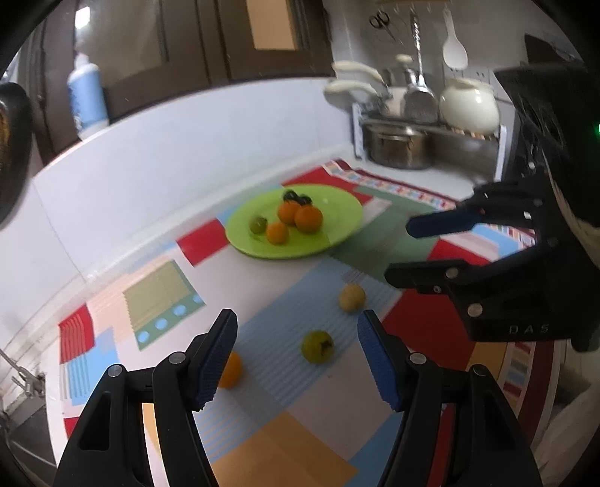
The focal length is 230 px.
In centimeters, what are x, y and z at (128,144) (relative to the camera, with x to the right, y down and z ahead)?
(-25.5, -16.5, 24.7)

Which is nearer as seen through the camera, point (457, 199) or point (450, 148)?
point (457, 199)

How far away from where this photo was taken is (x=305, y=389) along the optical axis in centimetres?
16.7

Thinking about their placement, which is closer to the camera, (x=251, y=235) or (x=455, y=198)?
(x=251, y=235)

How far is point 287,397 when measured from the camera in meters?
0.162

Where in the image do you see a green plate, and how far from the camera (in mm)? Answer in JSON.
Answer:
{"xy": [337, 224], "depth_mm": 331}

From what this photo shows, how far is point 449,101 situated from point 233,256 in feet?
1.759

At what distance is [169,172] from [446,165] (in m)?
0.690

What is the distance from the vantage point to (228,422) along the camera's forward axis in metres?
0.147

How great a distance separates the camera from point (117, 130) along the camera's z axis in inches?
8.86

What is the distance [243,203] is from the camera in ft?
1.342

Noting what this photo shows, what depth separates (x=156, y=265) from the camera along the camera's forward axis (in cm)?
32.2

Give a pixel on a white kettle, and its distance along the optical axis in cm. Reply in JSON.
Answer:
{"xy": [468, 106], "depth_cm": 30.0}

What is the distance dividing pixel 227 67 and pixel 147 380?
52.2cm

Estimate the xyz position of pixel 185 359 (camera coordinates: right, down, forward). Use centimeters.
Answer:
(-4.1, 3.9, 7.1)

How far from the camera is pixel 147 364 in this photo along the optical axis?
19.3cm

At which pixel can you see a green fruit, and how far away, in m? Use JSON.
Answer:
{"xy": [317, 345], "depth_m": 0.174}

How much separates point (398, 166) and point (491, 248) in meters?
0.334

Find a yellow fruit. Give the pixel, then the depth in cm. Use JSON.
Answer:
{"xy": [351, 297], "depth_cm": 21.1}

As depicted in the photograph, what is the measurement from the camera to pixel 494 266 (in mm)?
75
